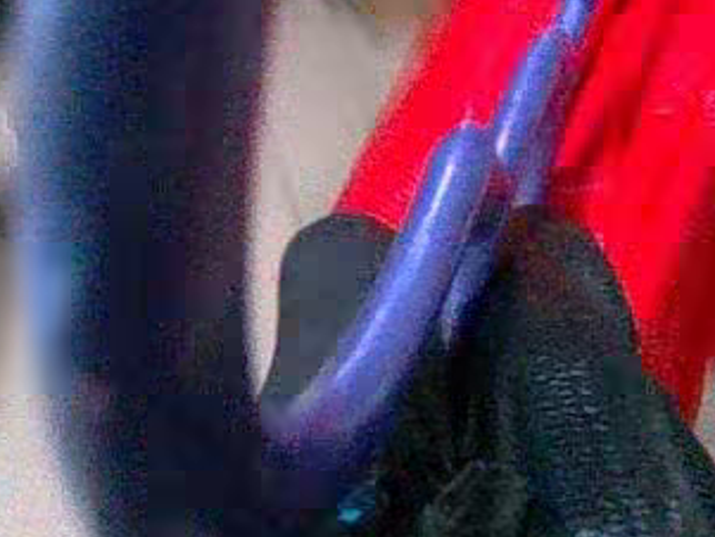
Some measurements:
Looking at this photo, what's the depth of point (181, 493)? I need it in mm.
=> about 62mm
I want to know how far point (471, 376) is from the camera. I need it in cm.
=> about 7.1cm
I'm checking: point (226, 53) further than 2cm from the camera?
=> yes
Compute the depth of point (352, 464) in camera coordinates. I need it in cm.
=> about 6.4cm
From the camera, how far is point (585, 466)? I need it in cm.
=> about 6.1cm
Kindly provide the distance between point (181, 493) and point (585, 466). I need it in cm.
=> about 2.5cm
